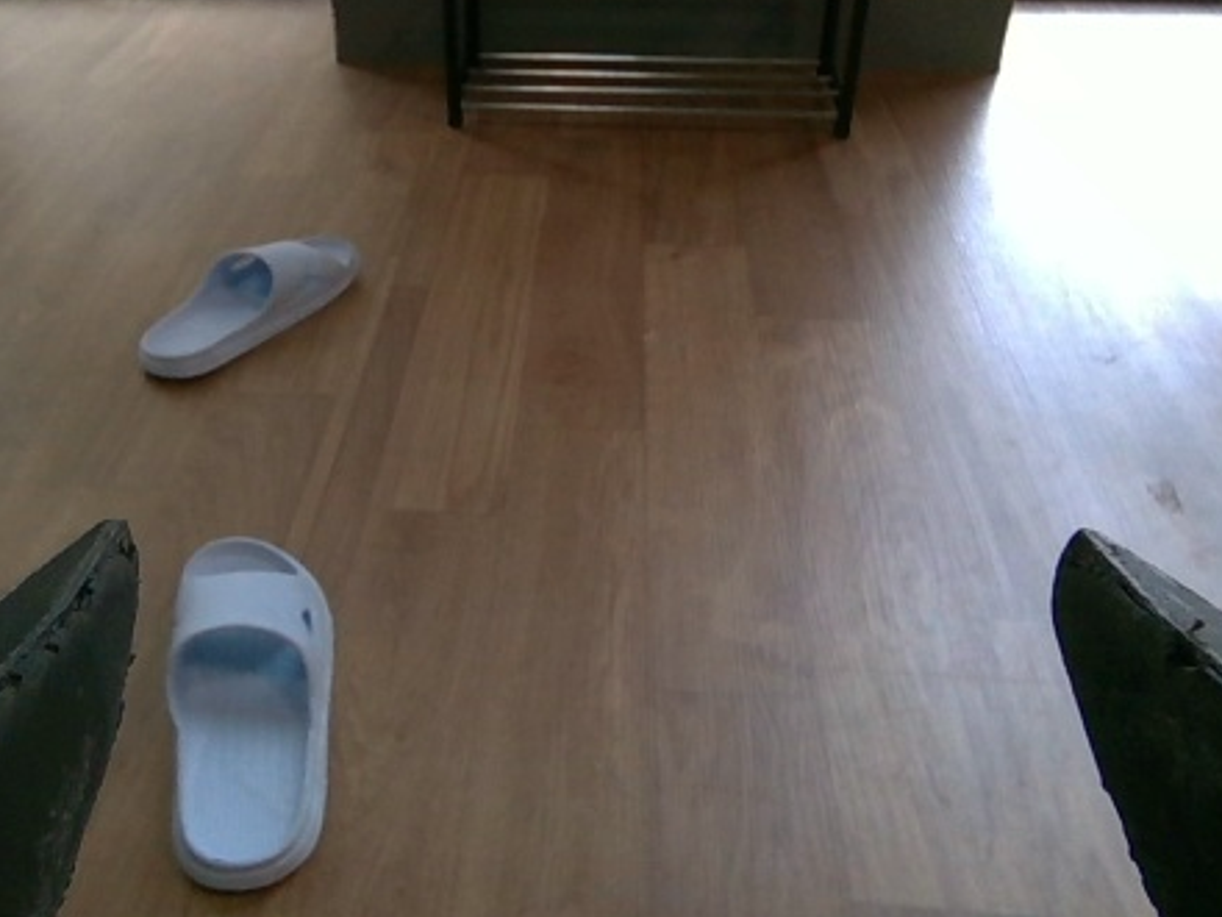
Question: For someone standing behind the camera and looking the same way, is the rack at (812, 81) to their right or left?
Answer: right

Question: If a spotlight crossed the photo starting at the right edge, would it light the pale blue-white foam slide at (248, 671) before or after lighting the centre?
Answer: after

